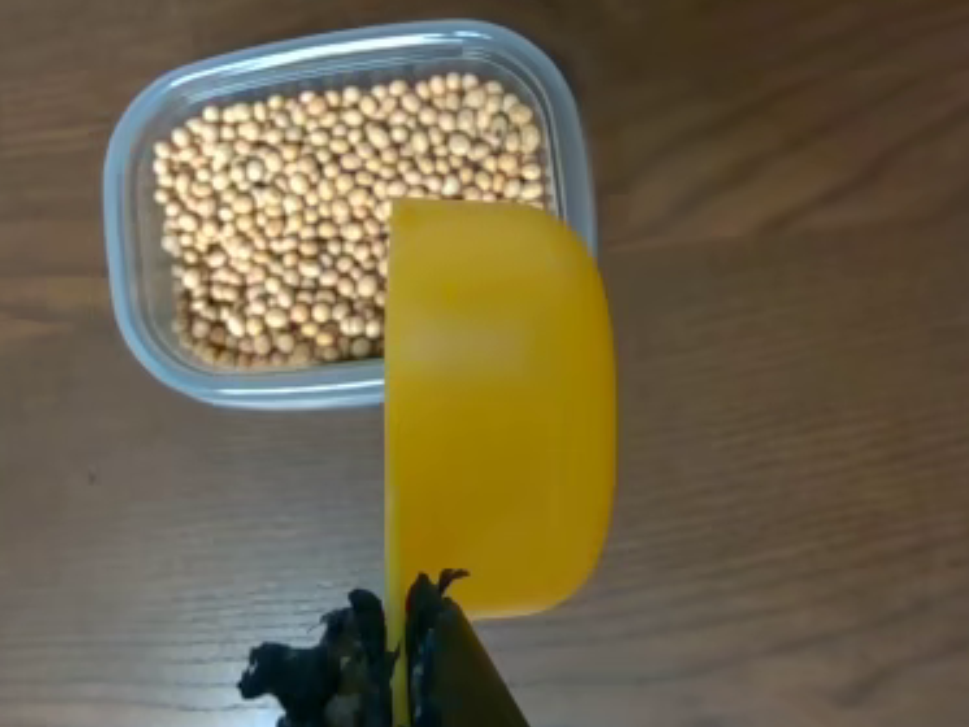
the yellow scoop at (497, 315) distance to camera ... 11 centimetres
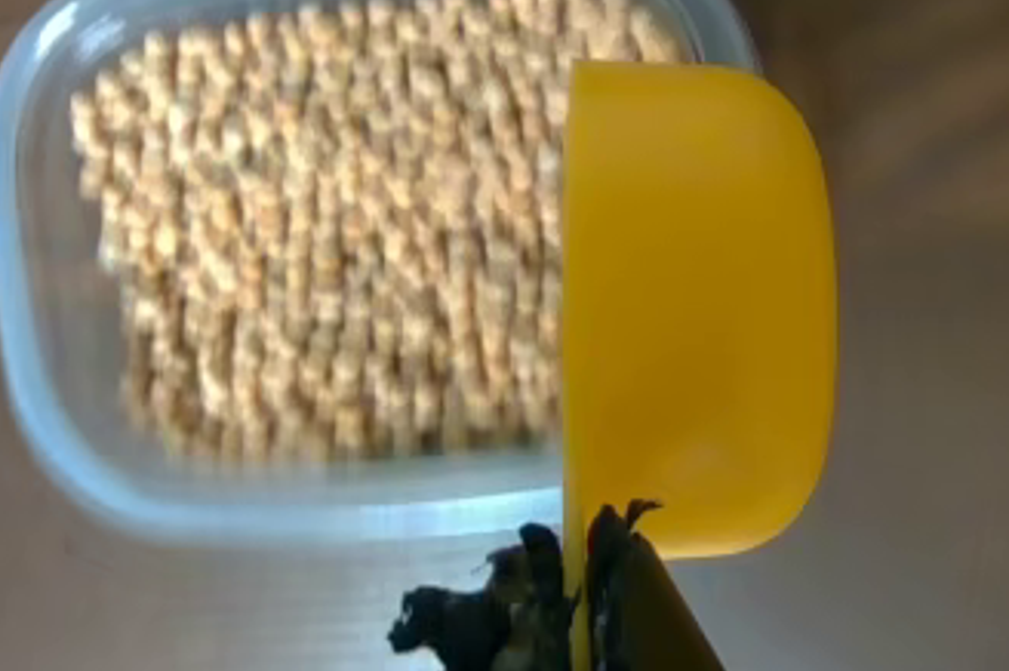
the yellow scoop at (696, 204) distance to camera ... 11 centimetres
